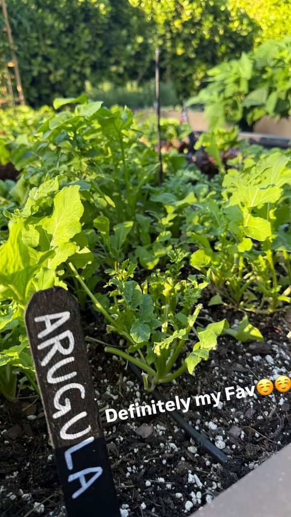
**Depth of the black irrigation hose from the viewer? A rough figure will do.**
About 57 cm.

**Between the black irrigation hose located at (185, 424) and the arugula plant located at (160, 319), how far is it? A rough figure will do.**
About 11 cm.

